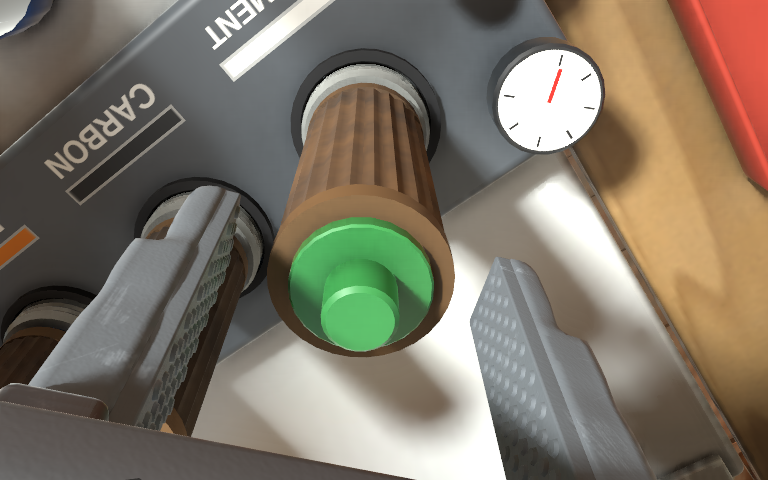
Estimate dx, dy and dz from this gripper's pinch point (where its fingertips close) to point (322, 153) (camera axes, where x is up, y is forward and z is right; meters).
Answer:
(0.028, 0.016, -0.011)

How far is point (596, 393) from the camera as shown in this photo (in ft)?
0.37

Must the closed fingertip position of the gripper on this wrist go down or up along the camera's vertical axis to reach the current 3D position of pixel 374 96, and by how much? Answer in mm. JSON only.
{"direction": "up", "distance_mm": 52}

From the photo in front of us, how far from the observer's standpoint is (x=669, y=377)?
348 millimetres

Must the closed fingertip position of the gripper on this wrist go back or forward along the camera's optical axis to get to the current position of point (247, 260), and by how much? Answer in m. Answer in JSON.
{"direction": "forward", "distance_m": 0.101}

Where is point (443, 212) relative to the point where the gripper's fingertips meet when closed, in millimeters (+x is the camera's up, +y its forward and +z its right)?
(16, 116, 30)

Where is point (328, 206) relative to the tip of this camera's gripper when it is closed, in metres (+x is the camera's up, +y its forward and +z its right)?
(0.012, -0.018, -0.006)

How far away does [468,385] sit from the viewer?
34.8 cm

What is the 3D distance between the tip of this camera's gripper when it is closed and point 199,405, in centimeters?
7.2

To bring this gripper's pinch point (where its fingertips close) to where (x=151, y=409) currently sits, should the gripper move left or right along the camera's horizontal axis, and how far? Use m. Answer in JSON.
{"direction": "left", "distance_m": 0.027}

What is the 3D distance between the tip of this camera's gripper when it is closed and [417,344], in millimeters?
191

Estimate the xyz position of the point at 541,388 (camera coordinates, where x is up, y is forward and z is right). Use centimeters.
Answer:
(-2.6, 11.1, 2.7)

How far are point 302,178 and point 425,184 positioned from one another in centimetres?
3.1

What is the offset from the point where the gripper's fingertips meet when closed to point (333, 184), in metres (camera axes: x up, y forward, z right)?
(0.017, -0.009, -0.006)

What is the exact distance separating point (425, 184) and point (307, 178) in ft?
0.10

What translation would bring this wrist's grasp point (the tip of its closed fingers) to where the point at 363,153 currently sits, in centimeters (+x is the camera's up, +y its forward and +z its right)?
(2.7, 0.8, 0.0)

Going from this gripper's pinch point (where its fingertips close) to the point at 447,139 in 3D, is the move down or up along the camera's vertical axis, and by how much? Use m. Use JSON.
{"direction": "up", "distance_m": 0.045}

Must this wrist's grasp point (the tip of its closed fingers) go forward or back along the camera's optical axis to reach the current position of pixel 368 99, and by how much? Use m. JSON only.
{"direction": "forward", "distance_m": 0.053}

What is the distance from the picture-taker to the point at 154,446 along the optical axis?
0.06m

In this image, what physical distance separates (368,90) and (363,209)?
93 mm
